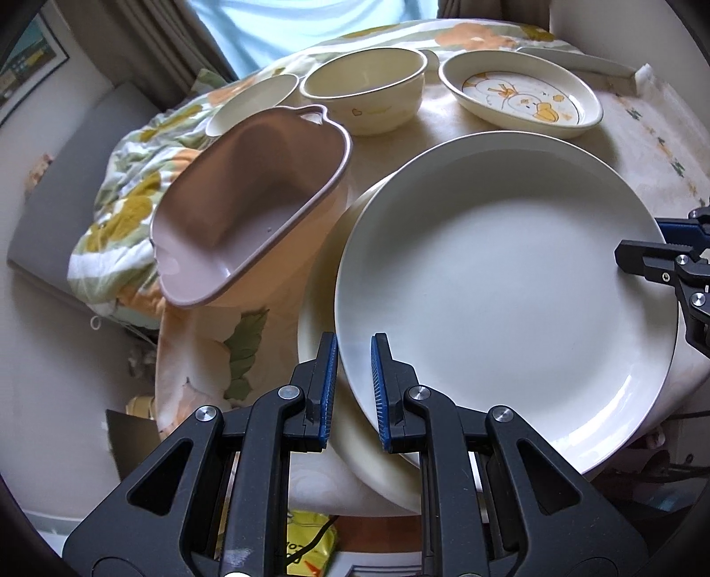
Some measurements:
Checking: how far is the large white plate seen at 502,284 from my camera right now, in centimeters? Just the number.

12.8

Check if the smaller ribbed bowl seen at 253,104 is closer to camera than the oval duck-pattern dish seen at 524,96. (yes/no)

No.

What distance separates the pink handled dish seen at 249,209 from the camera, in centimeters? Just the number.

22.9

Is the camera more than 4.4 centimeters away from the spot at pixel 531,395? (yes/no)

Yes.

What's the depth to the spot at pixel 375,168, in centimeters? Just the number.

20.8

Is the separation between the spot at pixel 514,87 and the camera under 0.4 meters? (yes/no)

Yes.

